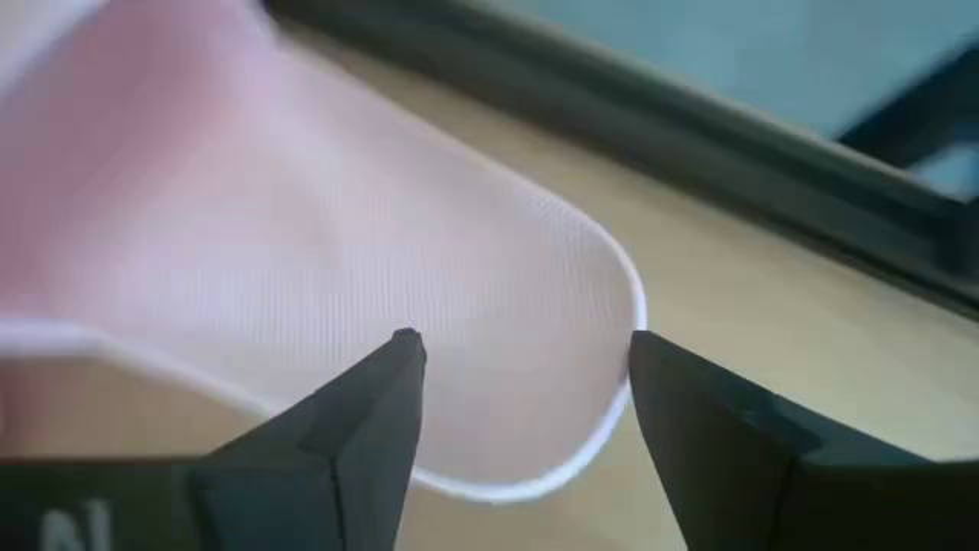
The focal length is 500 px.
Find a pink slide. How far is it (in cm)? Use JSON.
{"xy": [250, 221], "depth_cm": 14.1}
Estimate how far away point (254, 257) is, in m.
0.138
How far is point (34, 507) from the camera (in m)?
0.035
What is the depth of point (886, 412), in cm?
14.0
